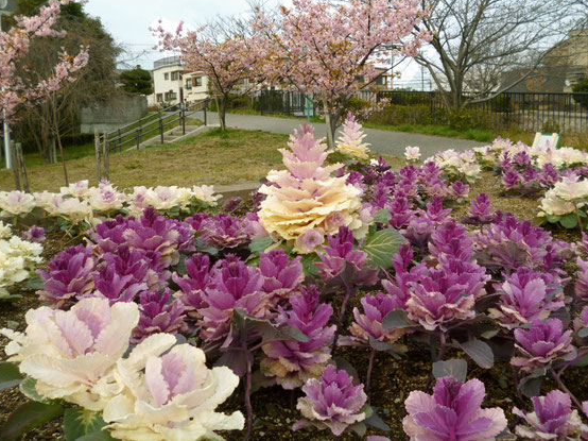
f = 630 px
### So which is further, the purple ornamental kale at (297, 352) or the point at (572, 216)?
the point at (572, 216)

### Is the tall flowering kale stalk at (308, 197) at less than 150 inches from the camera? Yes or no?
yes

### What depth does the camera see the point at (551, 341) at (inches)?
55.9 inches

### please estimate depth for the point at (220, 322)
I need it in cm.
140.9 centimetres

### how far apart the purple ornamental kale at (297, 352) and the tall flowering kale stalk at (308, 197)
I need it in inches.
15.9 inches

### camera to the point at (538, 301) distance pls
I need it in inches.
57.4 inches

